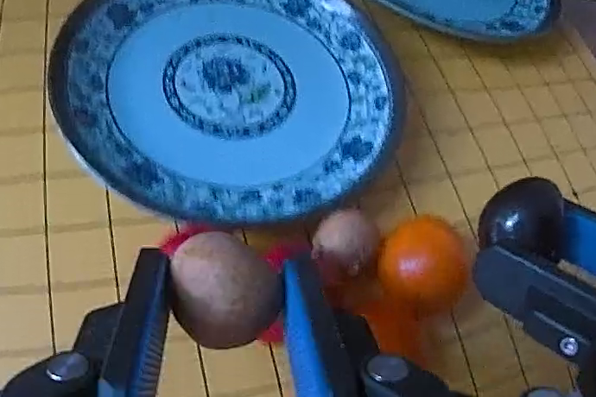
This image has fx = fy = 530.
Question: In comparison to the dark round fruit located at (523, 217), how is the plate located at (225, 91) placed relative to the camera: closer or farther?
Answer: farther

Question: If the robot picked up the small brown fruit located at (225, 282) and carried it to the plate located at (225, 91), would that object end up farther from the camera or closer to it than where it started?
Answer: farther

Question: Relative to the small brown fruit located at (225, 282), is the dark round fruit located at (523, 217) on the left or the right in the image?
Answer: right

